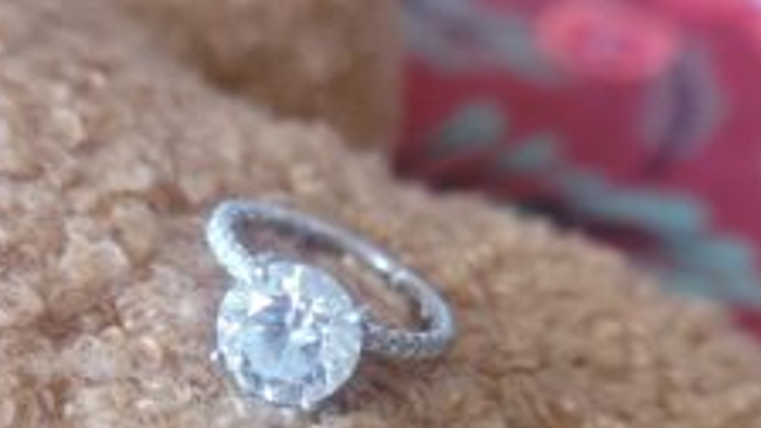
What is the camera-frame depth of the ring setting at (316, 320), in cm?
7.3
